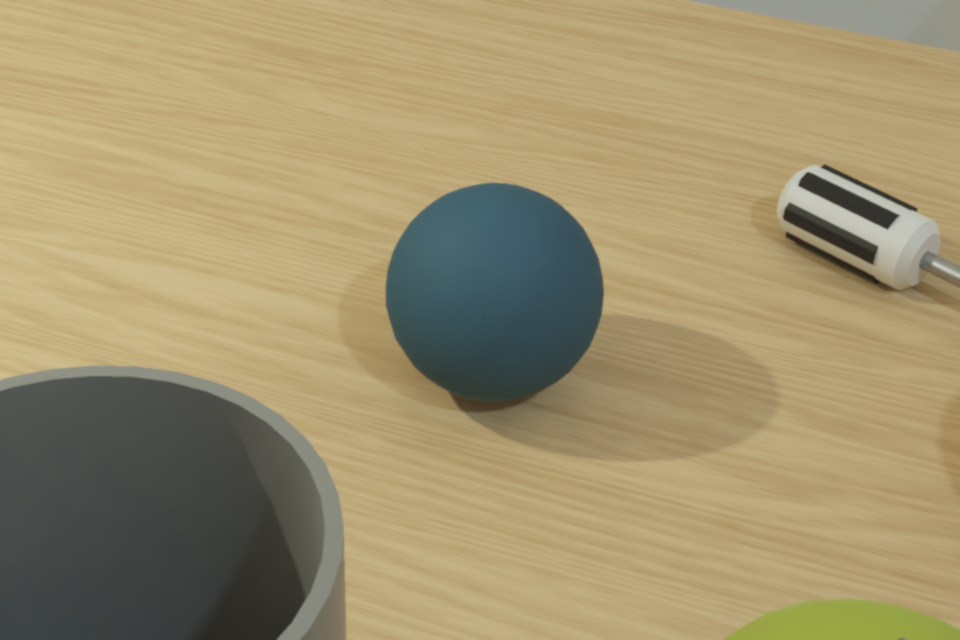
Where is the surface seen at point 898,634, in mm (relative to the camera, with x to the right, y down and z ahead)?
(74, 56, 297)

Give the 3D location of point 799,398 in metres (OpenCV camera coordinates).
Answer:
(0.088, 0.022, 0.461)

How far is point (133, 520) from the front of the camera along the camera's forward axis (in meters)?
0.322

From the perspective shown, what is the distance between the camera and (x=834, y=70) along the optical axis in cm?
60.9

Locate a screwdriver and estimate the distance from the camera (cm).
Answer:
[862, 228], 49.4 cm

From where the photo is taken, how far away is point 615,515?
42.2 cm

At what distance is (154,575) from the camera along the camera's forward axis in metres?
0.331

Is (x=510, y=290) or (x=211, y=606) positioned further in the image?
(x=510, y=290)

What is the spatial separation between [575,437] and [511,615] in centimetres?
6.6

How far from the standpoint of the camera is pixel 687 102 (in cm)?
58.7

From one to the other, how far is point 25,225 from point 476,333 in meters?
0.171

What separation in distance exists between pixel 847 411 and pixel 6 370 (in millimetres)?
230

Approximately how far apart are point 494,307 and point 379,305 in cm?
7.8

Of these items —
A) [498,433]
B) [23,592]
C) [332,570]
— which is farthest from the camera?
[498,433]

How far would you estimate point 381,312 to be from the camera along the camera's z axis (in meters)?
0.485

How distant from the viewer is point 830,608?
12.10 inches

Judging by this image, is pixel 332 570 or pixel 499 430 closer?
pixel 332 570

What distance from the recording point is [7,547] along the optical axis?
316mm
